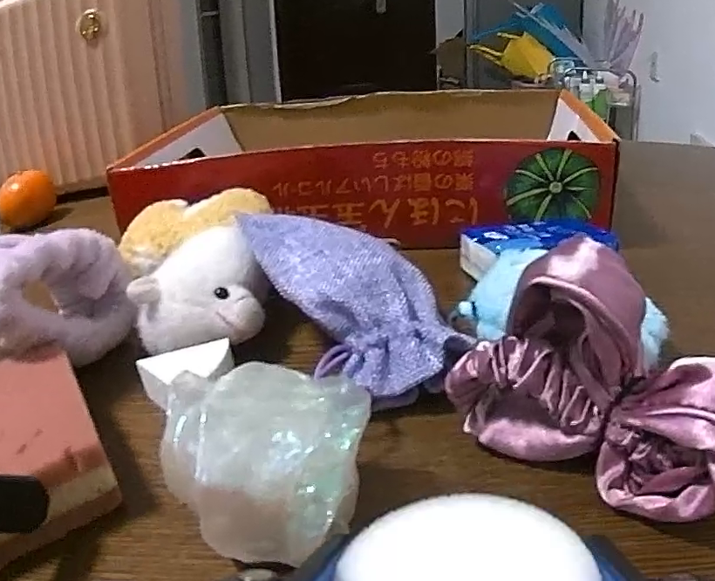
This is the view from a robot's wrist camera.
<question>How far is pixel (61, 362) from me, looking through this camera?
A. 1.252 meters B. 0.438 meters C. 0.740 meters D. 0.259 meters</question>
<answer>D</answer>
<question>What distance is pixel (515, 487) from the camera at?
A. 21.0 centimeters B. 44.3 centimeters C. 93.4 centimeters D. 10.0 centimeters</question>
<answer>A</answer>
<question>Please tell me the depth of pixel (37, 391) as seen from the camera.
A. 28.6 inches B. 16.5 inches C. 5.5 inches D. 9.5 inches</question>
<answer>D</answer>
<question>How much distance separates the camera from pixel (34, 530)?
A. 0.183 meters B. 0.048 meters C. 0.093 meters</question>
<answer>A</answer>
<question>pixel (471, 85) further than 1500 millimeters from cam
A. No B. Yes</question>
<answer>B</answer>
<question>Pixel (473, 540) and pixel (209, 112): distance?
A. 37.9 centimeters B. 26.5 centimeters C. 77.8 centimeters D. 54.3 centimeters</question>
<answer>D</answer>
